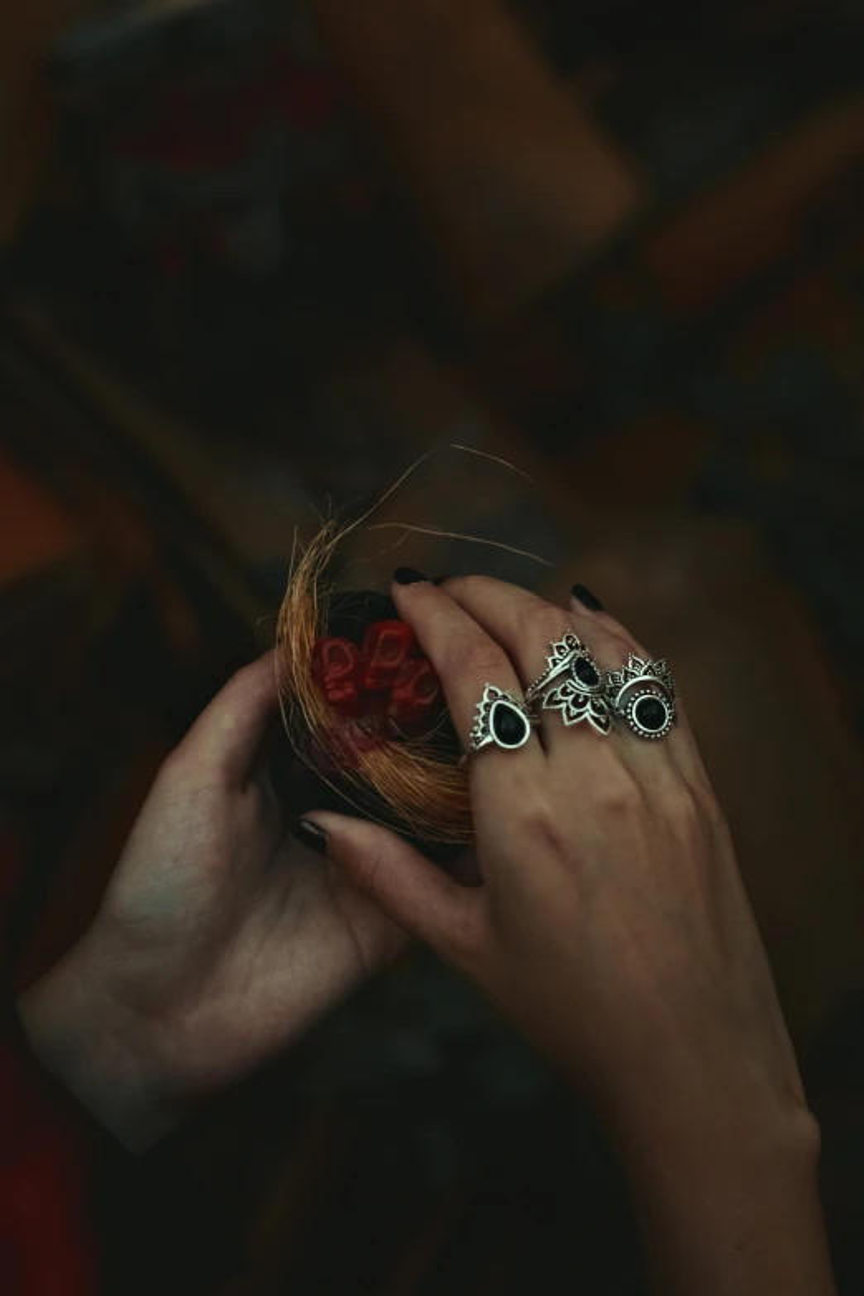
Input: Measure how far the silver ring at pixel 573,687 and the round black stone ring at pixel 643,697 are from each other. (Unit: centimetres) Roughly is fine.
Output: ~2 centimetres.
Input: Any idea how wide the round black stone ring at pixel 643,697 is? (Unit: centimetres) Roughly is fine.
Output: ~2 centimetres.
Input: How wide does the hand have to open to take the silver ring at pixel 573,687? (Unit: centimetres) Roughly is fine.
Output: ~2 centimetres.
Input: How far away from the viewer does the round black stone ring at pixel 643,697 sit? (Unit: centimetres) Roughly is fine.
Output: ~45 centimetres.
